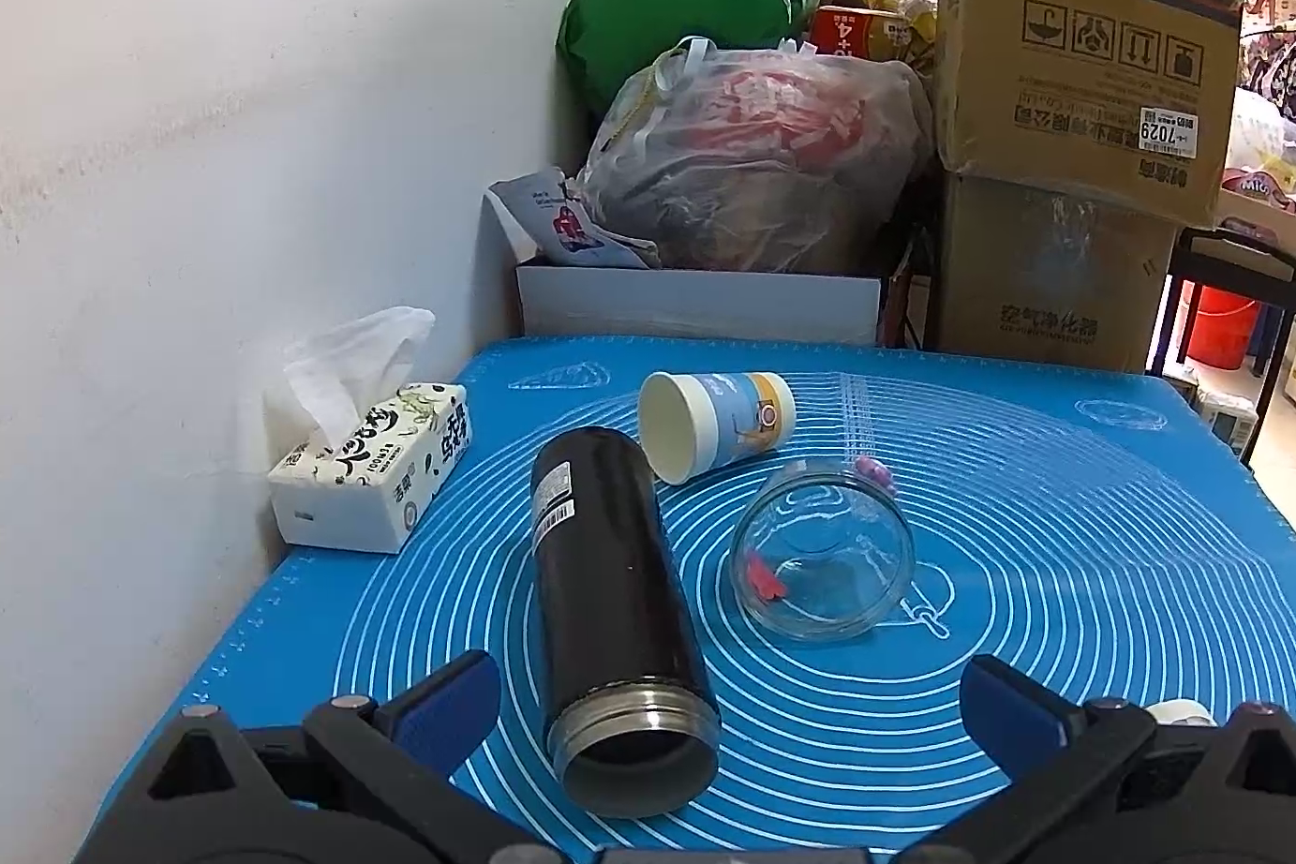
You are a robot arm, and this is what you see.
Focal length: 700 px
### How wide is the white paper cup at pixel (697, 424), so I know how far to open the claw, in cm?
about 5.7 centimeters

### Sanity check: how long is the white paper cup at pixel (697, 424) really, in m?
about 0.100 meters

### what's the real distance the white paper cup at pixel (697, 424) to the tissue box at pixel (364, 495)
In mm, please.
about 194 millimeters

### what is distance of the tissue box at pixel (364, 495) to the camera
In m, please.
about 0.348 meters

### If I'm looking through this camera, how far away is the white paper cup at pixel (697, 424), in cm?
about 40.1 centimeters

